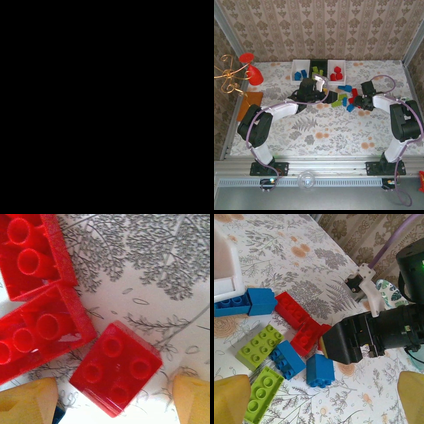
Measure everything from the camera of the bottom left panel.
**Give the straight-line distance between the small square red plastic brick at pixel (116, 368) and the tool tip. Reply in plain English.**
Around 1.7cm, I'd say.

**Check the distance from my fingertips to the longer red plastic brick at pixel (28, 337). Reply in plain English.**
About 5.3cm straight-line.

